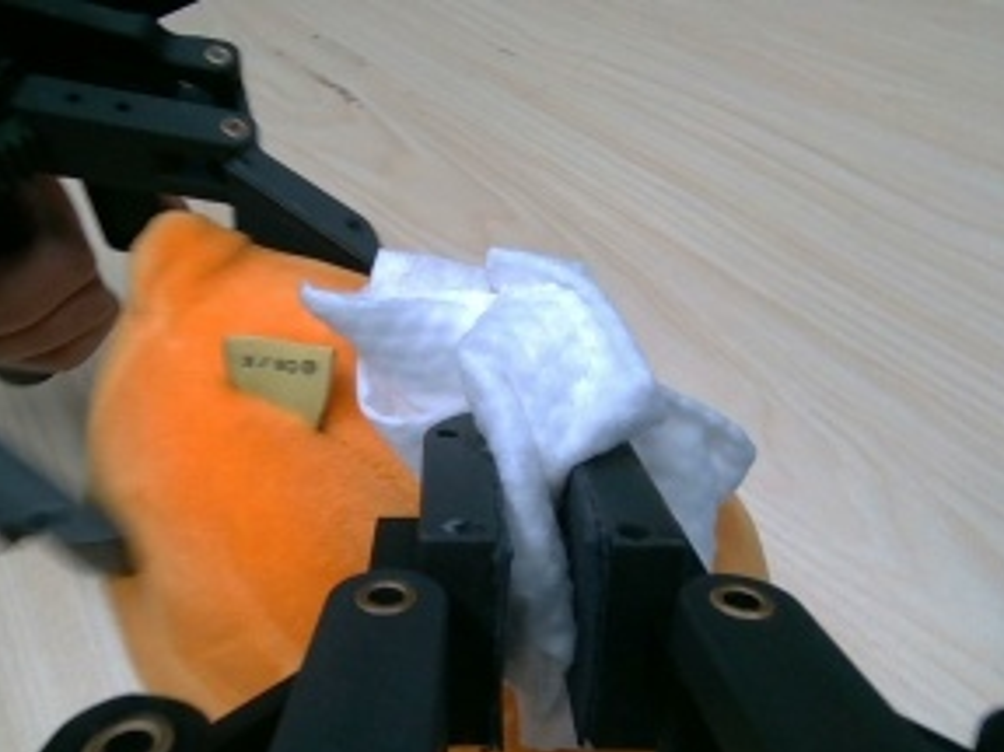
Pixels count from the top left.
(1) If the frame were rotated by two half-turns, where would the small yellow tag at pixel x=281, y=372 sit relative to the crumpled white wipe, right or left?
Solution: left
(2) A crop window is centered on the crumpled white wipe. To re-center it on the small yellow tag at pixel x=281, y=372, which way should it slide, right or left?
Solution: left
